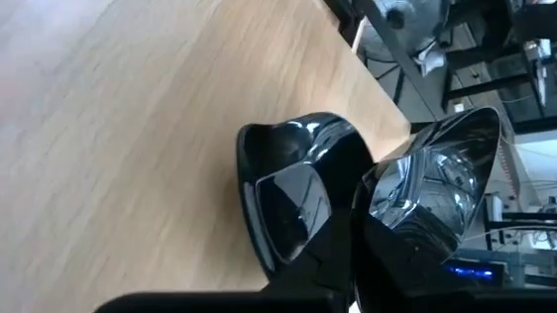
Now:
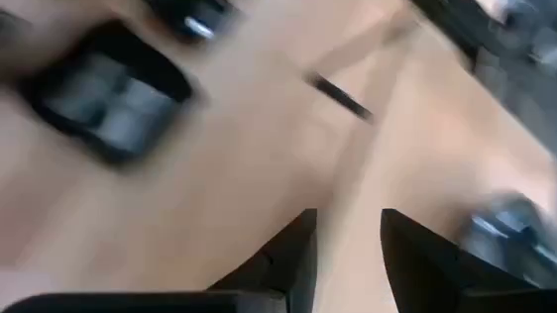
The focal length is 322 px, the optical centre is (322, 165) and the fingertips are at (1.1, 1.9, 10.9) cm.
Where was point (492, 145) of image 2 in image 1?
[332, 90]
